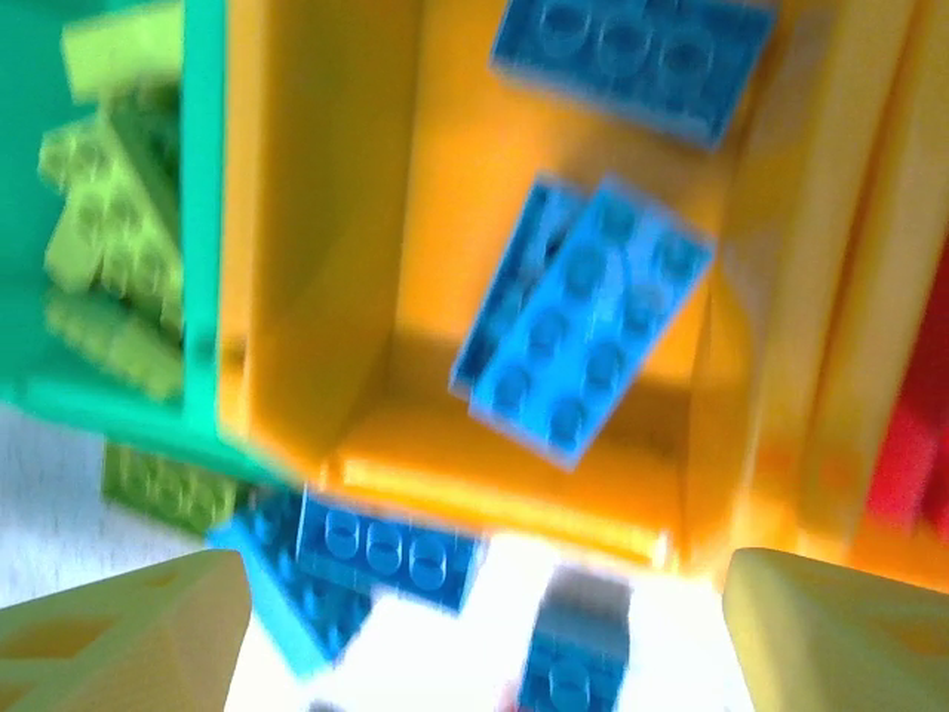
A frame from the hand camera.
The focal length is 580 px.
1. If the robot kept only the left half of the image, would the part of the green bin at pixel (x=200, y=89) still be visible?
Yes.
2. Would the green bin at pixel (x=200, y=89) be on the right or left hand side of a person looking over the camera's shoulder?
Left.
